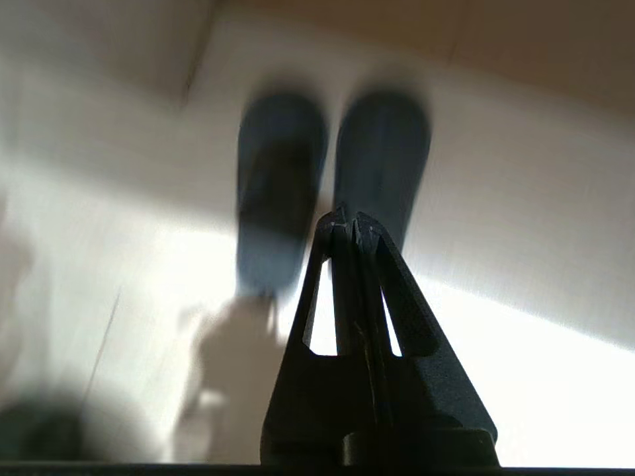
Find the distance between point column 610, row 169 and the camera.
A) 91.5 centimetres
B) 310.5 centimetres
C) 49.7 centimetres
D) 168.6 centimetres
C)
Has point column 104, row 295 got more than 80 centimetres of space between it and the camera?
A) No
B) Yes
A)
In this picture, how far from the camera is point column 556, row 217?
A) 97.1 centimetres
B) 50.0 centimetres
B)
does point column 395, row 203 sit further than 72 centimetres away from the lens
A) Yes
B) No
B)
Could you estimate how far point column 593, row 377 is from the camera?
A) 17.3 centimetres
B) 49.2 centimetres
C) 10.2 centimetres
D) 29.2 centimetres
B)
depth from camera for point column 503, row 212
A) 86.1 centimetres
B) 147.0 centimetres
C) 50.4 centimetres
C)
